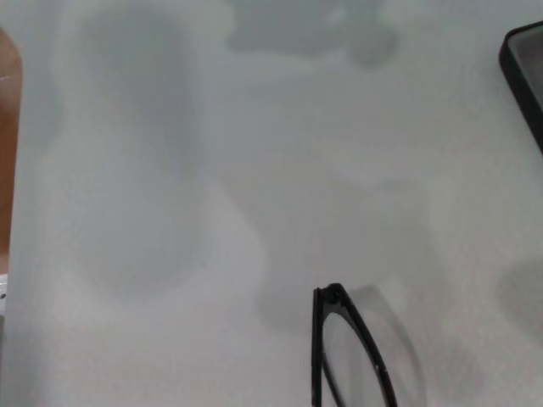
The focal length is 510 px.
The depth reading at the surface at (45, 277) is 27 cm.
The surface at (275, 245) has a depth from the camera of 26 cm.
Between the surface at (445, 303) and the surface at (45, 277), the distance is 20 cm.
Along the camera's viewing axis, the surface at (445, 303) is 24 cm out.
